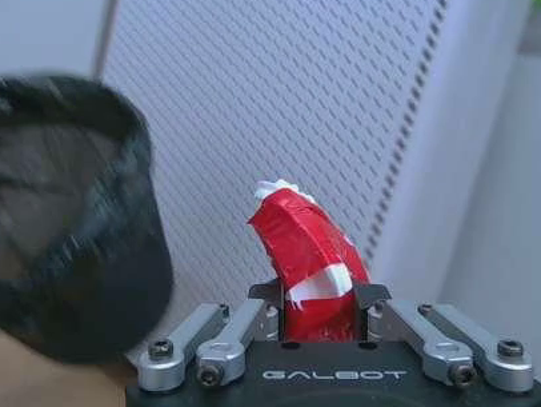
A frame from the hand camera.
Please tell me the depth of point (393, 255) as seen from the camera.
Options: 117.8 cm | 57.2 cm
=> 57.2 cm
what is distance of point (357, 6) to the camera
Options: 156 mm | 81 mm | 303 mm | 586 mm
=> 586 mm
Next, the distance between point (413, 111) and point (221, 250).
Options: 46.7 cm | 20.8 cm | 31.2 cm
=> 31.2 cm
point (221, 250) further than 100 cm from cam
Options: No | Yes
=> No
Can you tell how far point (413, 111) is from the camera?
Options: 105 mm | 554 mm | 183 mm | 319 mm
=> 554 mm
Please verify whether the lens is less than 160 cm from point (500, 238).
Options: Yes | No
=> Yes
